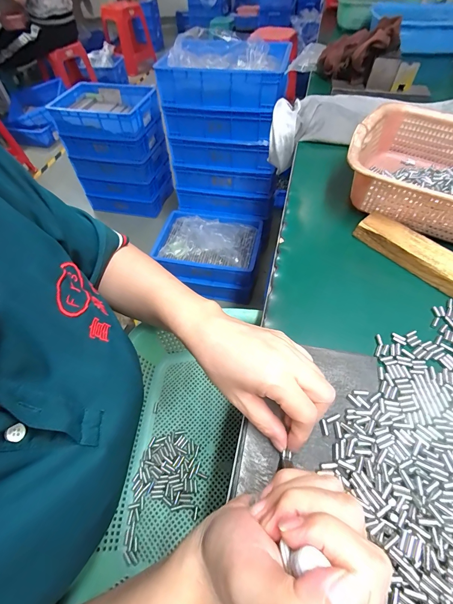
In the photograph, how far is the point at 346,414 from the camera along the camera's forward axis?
0.264m

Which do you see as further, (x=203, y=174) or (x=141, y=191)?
(x=141, y=191)

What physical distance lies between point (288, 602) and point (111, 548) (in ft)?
0.932

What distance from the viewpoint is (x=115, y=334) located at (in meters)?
0.253

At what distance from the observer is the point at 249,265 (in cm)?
109.8

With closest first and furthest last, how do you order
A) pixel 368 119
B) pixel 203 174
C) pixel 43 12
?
pixel 368 119 → pixel 203 174 → pixel 43 12

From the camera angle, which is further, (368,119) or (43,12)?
(43,12)

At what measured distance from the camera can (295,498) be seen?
15.1cm

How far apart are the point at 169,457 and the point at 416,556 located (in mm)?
261

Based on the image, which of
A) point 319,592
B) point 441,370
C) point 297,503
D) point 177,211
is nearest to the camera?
point 319,592

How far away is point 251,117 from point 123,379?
988 millimetres

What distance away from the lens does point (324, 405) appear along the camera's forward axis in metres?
0.230

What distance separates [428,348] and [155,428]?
0.332 metres

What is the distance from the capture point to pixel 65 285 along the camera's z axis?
22.3 cm

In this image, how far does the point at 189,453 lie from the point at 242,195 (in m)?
1.057

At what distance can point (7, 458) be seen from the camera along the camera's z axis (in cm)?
17.5

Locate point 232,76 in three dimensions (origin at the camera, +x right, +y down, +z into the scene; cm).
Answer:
(1.7, -67.3, 89.7)

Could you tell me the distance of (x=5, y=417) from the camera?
0.551 ft

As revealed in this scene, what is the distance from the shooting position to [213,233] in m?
1.177

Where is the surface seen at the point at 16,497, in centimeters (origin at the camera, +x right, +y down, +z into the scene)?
(-12.0, 11.2, 17.2)

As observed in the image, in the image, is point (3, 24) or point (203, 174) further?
point (3, 24)

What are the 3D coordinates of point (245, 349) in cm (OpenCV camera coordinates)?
(1.5, 3.7, 23.6)

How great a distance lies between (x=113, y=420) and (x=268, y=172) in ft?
3.513
